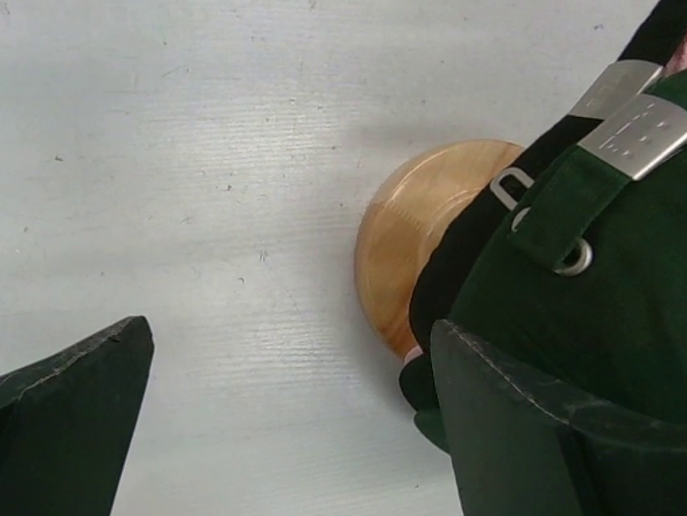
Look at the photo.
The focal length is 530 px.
Operator: As seen in the photo, which lies farther from the camera: the point at (90, 401) or the point at (313, 382)?
Robot: the point at (313, 382)
Operator: Find the distance between the point at (486, 227) and the camera.
Robot: 166 millimeters
Operator: dist the point at (313, 382) to the point at (443, 395)?
Robot: 204 millimeters
Operator: Can you tell how far the point at (686, 418) is from the camera?
Robot: 122 millimeters
Operator: Find the distance between the point at (362, 372) and the camera.
Robot: 342 millimeters
Operator: Q: distance between the point at (686, 418) and the point at (486, 227)?
Robot: 71 millimeters
Operator: Tell me how far into the scene the point at (443, 395) sits, measured from the camera.
Robot: 139 millimeters
Operator: Are the camera and the point at (95, 234) separated by more than 140 millimeters? Yes or no?
Robot: yes
